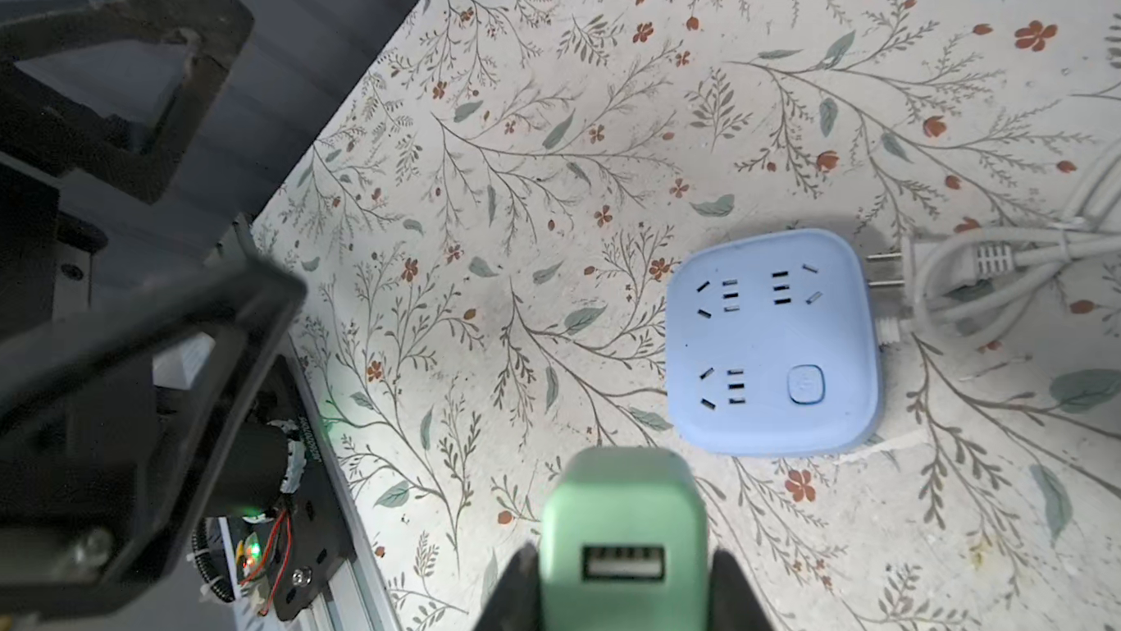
Prompt: Quick check: width of the light blue square socket block at 775,341, in inches? Just the number.
Response: 3.8

Prompt: Tell me: the green plug at 623,630 or the light blue square socket block at 775,341, which is nearer the camera?
Response: green plug

